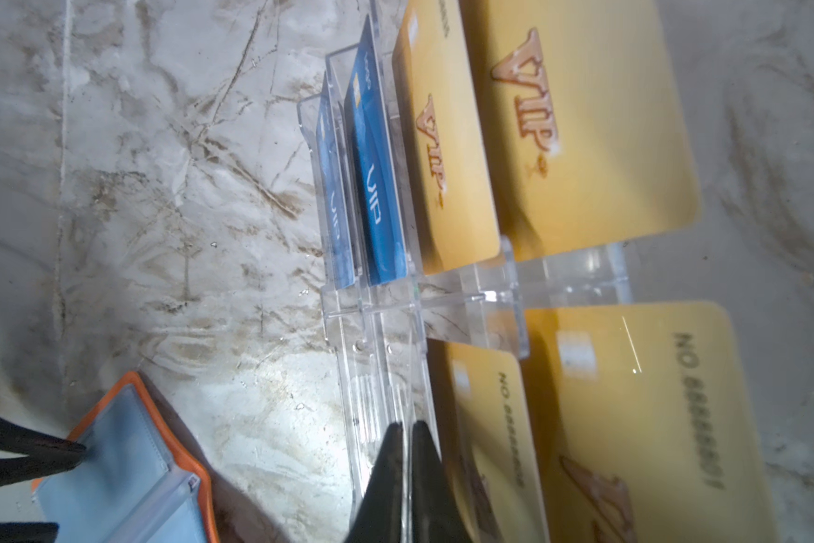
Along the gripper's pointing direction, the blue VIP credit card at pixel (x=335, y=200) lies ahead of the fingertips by 11 centimetres.
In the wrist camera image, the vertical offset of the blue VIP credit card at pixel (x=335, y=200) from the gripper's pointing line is 4 centimetres up.
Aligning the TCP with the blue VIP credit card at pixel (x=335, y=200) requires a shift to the left.
